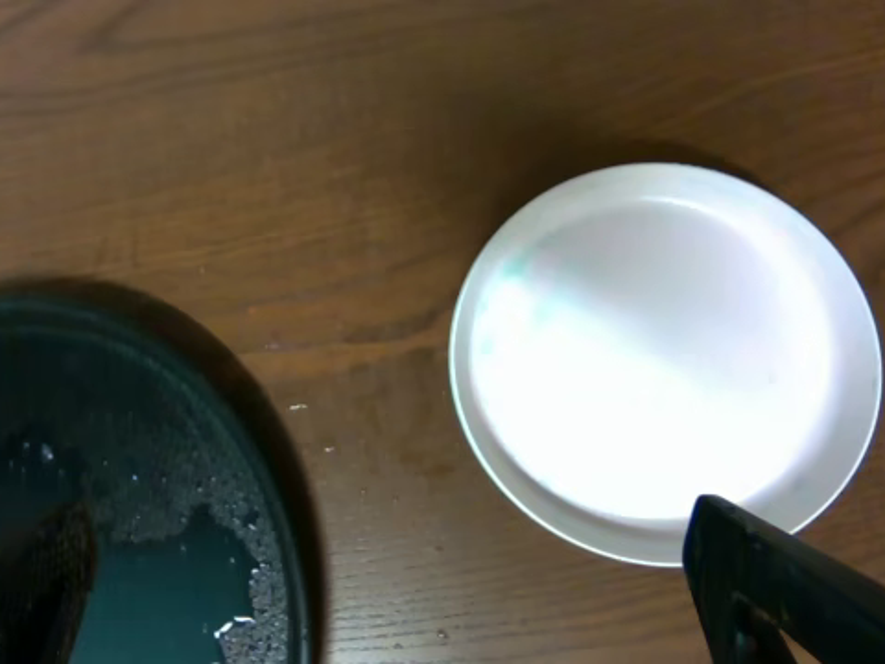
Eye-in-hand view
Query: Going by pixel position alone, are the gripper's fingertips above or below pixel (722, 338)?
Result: The gripper's fingertips appear below pixel (722, 338) in the picture.
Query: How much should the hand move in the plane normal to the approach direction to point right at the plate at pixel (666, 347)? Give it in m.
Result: Move 0.143 metres to the right and 0.062 metres down.
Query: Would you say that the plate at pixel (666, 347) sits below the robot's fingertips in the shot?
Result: No.
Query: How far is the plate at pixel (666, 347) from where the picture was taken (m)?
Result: Maybe 0.300 metres.
